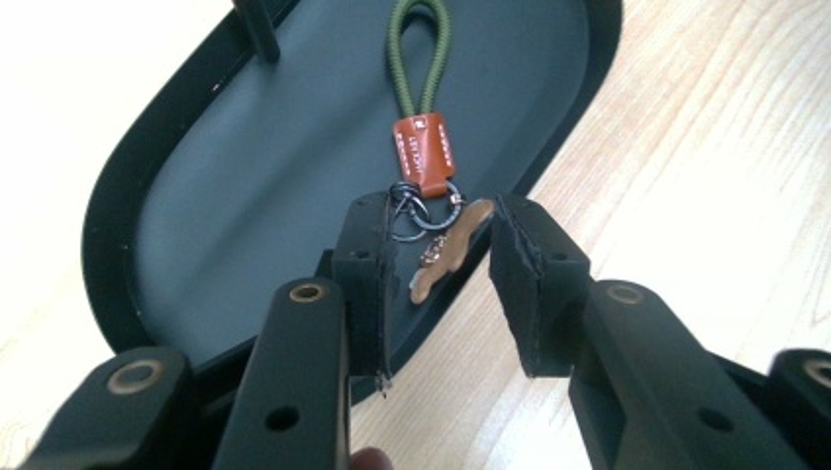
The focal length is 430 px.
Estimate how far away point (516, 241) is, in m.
0.090
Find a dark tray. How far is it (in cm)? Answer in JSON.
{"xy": [255, 147], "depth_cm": 20.9}
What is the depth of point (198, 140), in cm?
20.6
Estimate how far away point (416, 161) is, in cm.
20.8
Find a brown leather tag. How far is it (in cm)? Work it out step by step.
Pixel: (420, 132)
Endpoints: (417, 117), (434, 197)
Span in the image = √((434 - 417)² + (197 - 117)²) = 82 px
Physical span ≈ 4.0 cm
Distance from the camera = focal length · physical span / span in the image = 430 · 4.0 / 82 = 21.0 cm
